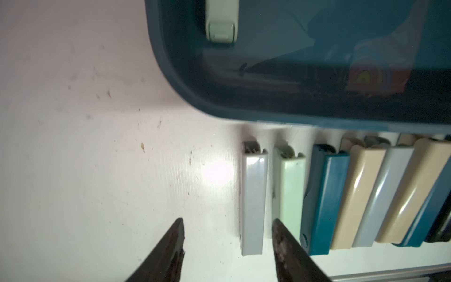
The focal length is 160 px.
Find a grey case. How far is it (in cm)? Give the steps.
Location: (253, 200)
Opposite edges: (247, 255), (255, 140)
Apparent size = sqrt((255 - 247)**2 + (255 - 140)**2) = 115 px
Physical size ~ 13.7 cm
Distance from the camera = focal length * physical size / apparent size = 160 * 13.7 / 115 = 19.1 cm
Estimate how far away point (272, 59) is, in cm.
16.2
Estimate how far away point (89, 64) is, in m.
0.160
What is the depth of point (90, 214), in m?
0.207
